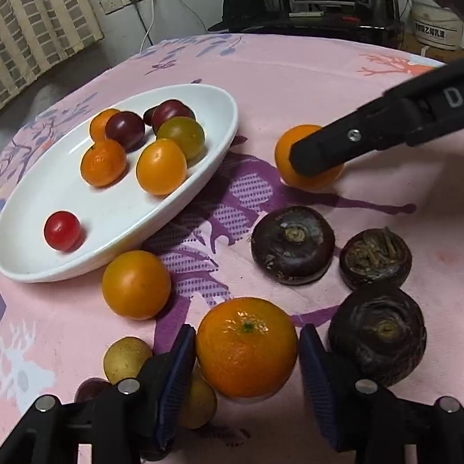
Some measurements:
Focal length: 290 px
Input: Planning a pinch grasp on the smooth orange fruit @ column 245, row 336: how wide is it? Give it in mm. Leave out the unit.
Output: 39
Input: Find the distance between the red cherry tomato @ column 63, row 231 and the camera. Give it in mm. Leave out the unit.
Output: 175
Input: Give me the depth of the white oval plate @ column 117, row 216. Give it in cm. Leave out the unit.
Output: 20.1
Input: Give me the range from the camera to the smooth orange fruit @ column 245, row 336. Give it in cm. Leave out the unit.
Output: 10.3
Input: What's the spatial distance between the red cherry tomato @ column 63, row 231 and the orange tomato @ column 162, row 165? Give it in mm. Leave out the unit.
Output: 86
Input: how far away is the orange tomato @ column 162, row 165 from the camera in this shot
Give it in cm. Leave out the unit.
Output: 17.6
